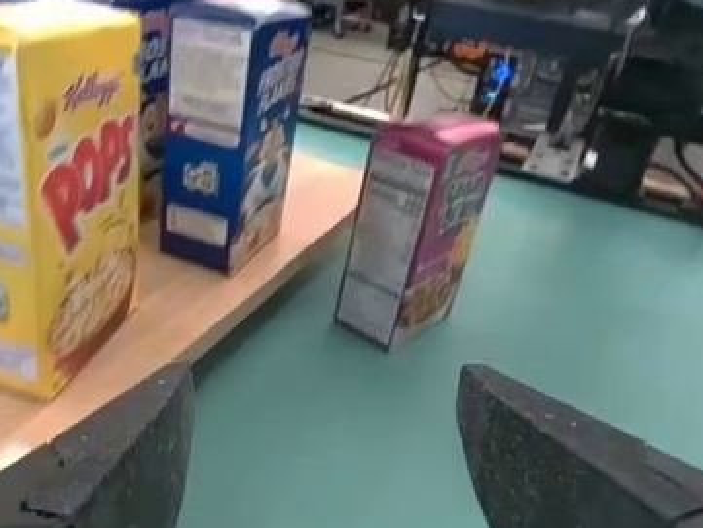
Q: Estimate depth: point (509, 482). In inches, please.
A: 3.5 in
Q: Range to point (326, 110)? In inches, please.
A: 30.6 in
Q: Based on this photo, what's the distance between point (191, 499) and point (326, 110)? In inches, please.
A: 23.8 in
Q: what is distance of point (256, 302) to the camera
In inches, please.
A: 12.3 in
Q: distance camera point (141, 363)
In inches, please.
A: 9.4 in
